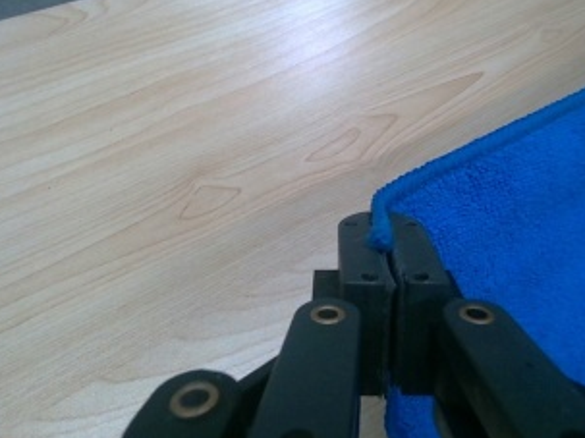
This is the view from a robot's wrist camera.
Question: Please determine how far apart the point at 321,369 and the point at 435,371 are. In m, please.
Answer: 0.028 meters or so.

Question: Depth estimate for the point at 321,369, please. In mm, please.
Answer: The camera is 59 millimeters from the point at 321,369.

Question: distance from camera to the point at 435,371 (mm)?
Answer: It's about 75 millimeters away.

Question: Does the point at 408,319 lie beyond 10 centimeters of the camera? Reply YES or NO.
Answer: NO

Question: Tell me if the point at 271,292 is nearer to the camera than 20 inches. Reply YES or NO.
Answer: YES

